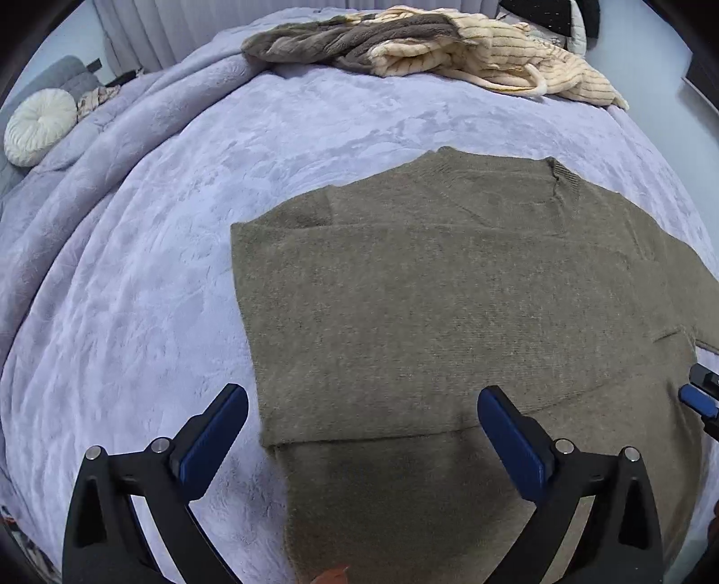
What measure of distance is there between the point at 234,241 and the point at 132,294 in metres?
0.12

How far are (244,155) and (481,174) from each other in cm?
24.4

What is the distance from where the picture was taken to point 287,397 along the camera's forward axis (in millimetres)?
155

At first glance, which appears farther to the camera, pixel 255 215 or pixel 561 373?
pixel 255 215

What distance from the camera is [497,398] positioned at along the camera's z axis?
9.8 cm

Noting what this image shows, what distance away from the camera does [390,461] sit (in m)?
0.14

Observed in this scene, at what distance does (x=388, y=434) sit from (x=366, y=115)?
0.32 metres

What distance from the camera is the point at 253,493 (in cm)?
13.9

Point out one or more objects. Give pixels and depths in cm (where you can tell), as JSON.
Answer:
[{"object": "olive-green knit sweater", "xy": [450, 292], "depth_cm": 18.0}, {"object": "round white cushion", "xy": [38, 126]}, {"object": "lilac blanket", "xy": [180, 225], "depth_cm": 22.1}]

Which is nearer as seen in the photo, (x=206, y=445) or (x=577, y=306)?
(x=206, y=445)

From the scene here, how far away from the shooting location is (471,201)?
0.21m

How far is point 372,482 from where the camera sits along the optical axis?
0.451 feet

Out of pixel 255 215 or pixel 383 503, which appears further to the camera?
pixel 255 215

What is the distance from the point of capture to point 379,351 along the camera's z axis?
6.53 inches

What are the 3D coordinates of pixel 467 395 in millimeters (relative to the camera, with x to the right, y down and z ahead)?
(63, 54, 150)

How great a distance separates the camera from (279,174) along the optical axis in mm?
238

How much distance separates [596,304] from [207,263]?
32.4 cm

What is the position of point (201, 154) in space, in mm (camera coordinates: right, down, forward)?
(-196, -184, 264)
